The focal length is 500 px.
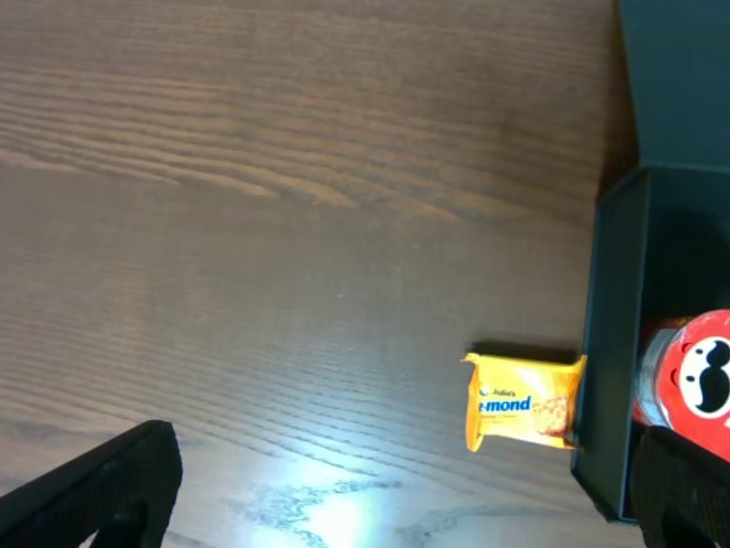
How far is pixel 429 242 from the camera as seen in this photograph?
34.1 cm

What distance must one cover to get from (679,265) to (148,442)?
0.331 meters

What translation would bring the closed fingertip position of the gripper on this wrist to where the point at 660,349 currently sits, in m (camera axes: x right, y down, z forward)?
(0.134, 0.002, 0.128)

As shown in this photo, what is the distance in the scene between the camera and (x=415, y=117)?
1.154 ft

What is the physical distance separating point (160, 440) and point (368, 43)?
1.114 ft

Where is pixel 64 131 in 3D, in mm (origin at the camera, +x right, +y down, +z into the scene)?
(-233, -111, 401)

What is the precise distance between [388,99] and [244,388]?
0.230 m

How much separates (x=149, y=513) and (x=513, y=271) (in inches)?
11.05

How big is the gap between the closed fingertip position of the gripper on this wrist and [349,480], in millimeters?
263

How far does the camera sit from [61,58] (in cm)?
40.9

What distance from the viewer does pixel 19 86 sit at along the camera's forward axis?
0.413 metres

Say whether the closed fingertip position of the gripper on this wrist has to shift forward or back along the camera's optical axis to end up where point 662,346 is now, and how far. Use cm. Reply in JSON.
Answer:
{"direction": "forward", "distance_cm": 12.8}

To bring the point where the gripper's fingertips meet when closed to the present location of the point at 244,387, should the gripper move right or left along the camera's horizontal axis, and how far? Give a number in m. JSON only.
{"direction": "left", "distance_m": 0.090}

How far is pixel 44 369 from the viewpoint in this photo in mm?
383

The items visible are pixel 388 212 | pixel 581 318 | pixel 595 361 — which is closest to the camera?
pixel 595 361

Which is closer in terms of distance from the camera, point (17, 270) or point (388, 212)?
point (388, 212)

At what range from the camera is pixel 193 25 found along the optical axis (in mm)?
391

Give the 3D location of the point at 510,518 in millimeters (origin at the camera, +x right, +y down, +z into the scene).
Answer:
(95, 159, 314)

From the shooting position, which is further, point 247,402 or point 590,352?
point 247,402

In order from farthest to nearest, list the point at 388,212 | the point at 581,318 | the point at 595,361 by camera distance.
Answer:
the point at 388,212
the point at 581,318
the point at 595,361

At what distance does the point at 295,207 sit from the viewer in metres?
0.361

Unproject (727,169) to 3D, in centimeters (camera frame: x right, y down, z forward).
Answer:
(18.5, -5.3, 23.7)

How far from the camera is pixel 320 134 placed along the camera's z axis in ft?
1.192

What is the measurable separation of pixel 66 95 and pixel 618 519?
47.5 centimetres

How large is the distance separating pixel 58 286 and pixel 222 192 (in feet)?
0.477

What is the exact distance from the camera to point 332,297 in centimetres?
35.0

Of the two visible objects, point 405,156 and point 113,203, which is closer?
point 405,156
